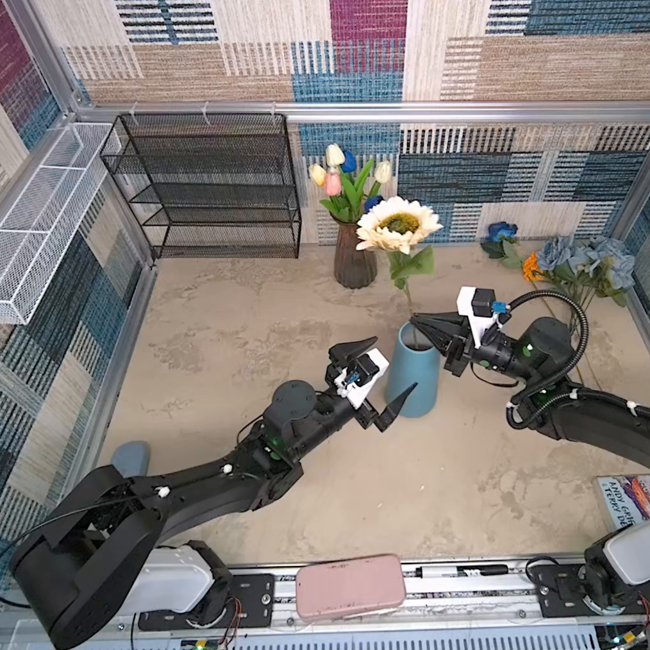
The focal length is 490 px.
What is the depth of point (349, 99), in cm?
97.6
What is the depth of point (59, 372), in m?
0.901
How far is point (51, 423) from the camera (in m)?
0.874
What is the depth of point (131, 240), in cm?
120.1
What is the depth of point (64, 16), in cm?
83.5
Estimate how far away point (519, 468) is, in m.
0.885
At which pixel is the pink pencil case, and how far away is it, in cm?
(349, 586), 75.3 cm
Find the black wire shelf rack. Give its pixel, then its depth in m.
(203, 184), 1.129 m
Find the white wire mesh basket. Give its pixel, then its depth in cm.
(68, 174), 89.3 cm
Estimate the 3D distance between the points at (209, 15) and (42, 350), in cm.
65.2
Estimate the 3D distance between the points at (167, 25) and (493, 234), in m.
0.831
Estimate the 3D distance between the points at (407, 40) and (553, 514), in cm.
87.5
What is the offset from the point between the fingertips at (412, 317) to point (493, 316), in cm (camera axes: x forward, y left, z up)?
-9.0, -10.4, 0.5
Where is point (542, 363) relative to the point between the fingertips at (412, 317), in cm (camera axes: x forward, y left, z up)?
-10.2, -16.7, -5.8
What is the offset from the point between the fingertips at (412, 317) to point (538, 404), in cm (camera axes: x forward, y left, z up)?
-8.6, -16.6, -11.6
